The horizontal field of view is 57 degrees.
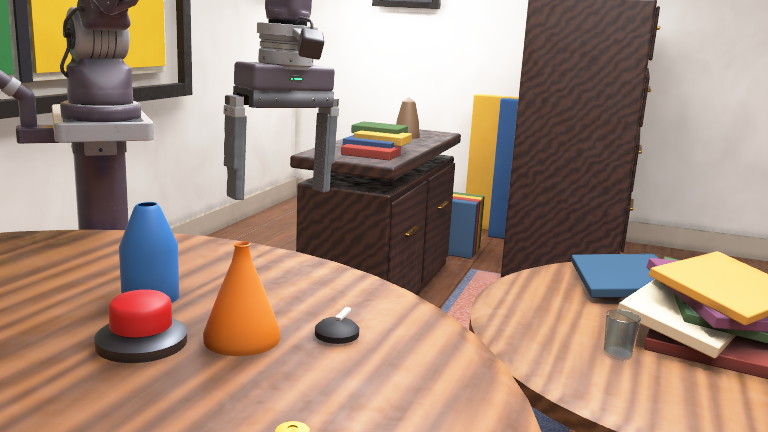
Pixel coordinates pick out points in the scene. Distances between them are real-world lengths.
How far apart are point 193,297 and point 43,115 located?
81.71 inches

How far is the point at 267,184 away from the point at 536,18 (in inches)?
83.60

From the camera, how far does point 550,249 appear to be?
3.217m

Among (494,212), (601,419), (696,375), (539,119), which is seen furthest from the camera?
(494,212)

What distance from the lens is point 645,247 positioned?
4.032 m

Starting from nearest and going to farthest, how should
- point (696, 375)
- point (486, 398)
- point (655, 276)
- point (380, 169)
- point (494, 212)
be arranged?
point (486, 398) < point (696, 375) < point (655, 276) < point (380, 169) < point (494, 212)

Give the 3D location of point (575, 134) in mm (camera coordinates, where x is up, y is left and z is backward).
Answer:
(356, -836, -3061)

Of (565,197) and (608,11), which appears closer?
(608,11)

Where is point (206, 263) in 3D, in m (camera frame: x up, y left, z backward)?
(-0.075, 0.281, -1.111)

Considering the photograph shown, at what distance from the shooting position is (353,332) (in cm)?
86.2

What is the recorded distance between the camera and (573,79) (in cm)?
301.1

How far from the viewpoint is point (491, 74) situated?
420.3 cm

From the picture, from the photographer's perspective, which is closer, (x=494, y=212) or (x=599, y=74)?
(x=599, y=74)

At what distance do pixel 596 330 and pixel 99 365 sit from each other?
1.178 m

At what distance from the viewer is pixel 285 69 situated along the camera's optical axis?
2.603 ft

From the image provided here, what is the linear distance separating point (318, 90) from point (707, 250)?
3.713 m

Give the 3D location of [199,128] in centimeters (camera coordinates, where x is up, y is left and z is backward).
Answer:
(46.0, 96.9, -368.2)

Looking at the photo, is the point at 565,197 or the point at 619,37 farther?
the point at 565,197

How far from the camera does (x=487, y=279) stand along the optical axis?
330.5 centimetres

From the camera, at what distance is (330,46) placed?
4.509m

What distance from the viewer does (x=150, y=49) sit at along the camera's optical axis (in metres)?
3.118

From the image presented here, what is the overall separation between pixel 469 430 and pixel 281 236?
3.263 m

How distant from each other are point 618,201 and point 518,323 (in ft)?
5.317
